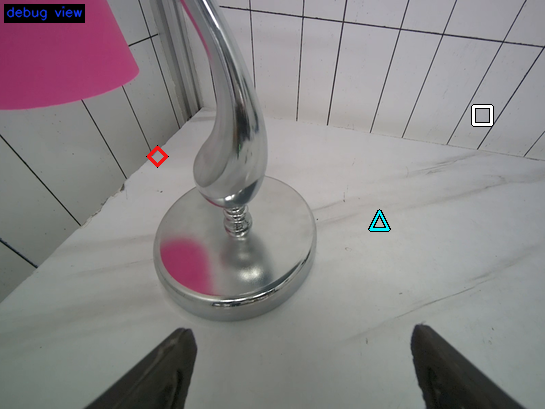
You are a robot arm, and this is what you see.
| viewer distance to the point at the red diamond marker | 13 inches. |
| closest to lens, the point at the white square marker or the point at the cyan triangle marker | The point at the cyan triangle marker. |
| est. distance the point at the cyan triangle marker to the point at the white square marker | 10 inches. |
